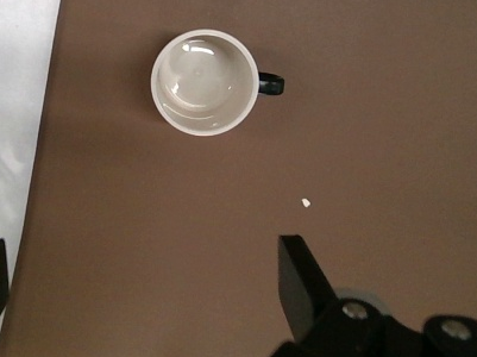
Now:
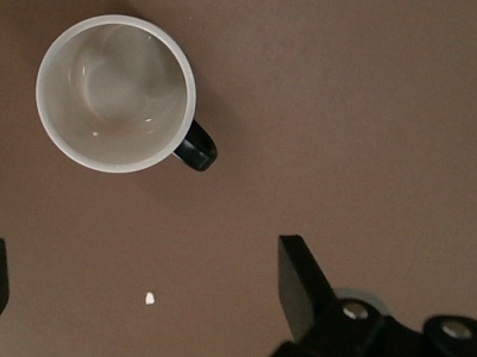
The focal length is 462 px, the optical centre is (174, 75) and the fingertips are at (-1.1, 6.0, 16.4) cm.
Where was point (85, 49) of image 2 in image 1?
[164, 76]
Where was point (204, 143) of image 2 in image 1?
[271, 77]
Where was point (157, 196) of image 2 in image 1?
[266, 132]
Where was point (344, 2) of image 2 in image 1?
out of view
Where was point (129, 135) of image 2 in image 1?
[224, 105]
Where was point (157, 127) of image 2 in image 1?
[238, 87]
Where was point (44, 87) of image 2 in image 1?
[168, 106]
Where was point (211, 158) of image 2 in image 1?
[281, 82]
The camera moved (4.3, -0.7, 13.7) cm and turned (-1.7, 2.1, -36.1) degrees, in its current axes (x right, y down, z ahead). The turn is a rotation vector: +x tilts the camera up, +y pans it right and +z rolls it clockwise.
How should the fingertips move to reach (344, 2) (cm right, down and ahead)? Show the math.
Match in image 1: out of view, so can't triangulate
Depth ≈ 34.3 cm
Right of the camera = (x - centre x) * depth / focal length = (344 - 174) * 34.3 / 462 = 12.6 cm
Down from the camera = (y - centre y) * depth / focal length = (2 - 75) * 34.3 / 462 = -5.4 cm
From the fingertips = (right, down, depth) - fingertips = (12.6, -5.4, 34.3) - (-1.1, 6.0, 16.4) = (13.7, -11.4, 17.9) cm
Between the fingers? no
